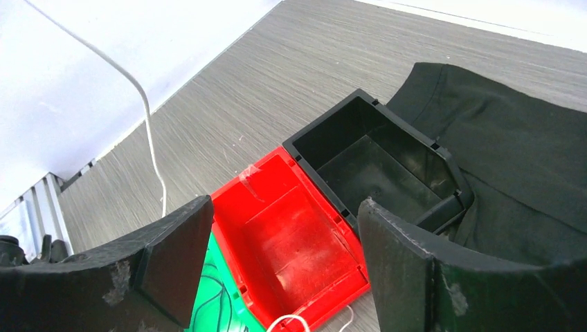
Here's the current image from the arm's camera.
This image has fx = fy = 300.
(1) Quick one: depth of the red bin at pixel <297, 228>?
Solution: About 15.1 inches.
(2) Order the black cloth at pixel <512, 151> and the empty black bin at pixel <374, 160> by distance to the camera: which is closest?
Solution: The black cloth.
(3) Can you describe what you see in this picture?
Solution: I see a red bin and a black bin side by side on a grey wood-grain surface, with a dark cloth to the right, something green partly hidden at the bottom, and my dark gripper fingers in the foreground.
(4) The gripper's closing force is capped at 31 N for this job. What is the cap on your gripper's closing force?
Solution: 31 N
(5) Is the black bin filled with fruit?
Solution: No, the black bin looks empty.
